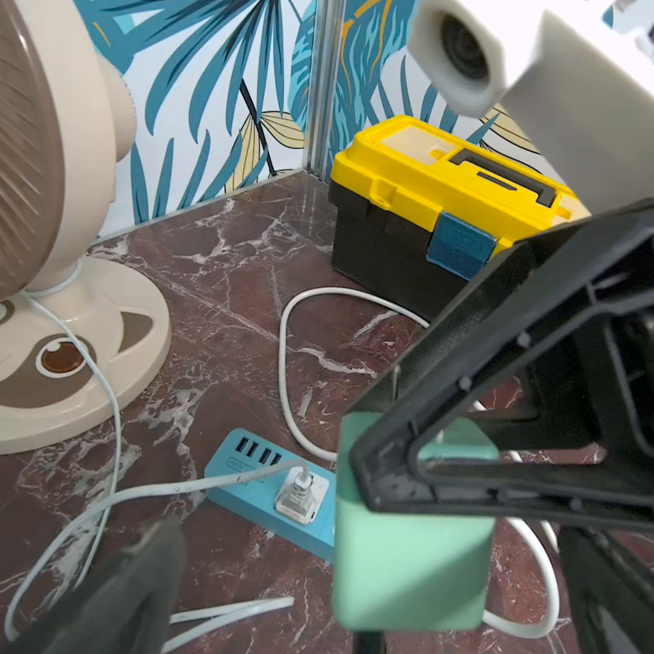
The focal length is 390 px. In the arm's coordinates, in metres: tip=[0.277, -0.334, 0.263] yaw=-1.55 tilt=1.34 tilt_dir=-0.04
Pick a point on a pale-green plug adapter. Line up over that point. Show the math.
Pale-green plug adapter: at (406, 558)
Where the gripper would land: (369, 530)
Gap right in the picture ≈ 0.010 m
Gap up in the picture ≈ -0.004 m
Picture right, in the arm's axes = (cos(yaw), sin(yaw)) = (cos(-1.55), sin(-1.55)) = (0.021, -1.000)
Picture up, in the arm's axes = (-sin(yaw), cos(yaw)) = (1.000, 0.021)
Move = gap right × picture right + gap up × picture up = 0.010 × (0.021, -1.000) + (-0.004) × (1.000, 0.021) = (-0.004, -0.010) m
New position = tip + move = (0.277, -0.334) + (-0.004, -0.010) = (0.273, -0.344) m
Distance to move = √((-0.004)² + (-0.010)²) = 0.011 m
Already lined up (within 0.02 m)? 0.011 < 0.02, so yes
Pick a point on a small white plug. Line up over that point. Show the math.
Small white plug: at (296, 495)
Where the gripper would land: (369, 530)
Gap right in the picture ≈ -0.009 m
Gap up in the picture ≈ 0.107 m
Picture right, in the arm's axes = (cos(yaw), sin(yaw)) = (cos(-1.55), sin(-1.55)) = (0.021, -1.000)
Picture up, in the arm's axes = (-sin(yaw), cos(yaw)) = (1.000, 0.021)
Move = gap right × picture right + gap up × picture up = -0.009 × (0.021, -1.000) + 0.107 × (1.000, 0.021) = (0.107, 0.011) m
New position = tip + move = (0.277, -0.334) + (0.107, 0.011) = (0.384, -0.323) m
Distance to move = √(0.107² + 0.011²) = 0.108 m
Already lined up (within 0.02 m)? 0.108 ≥ 0.02, so no
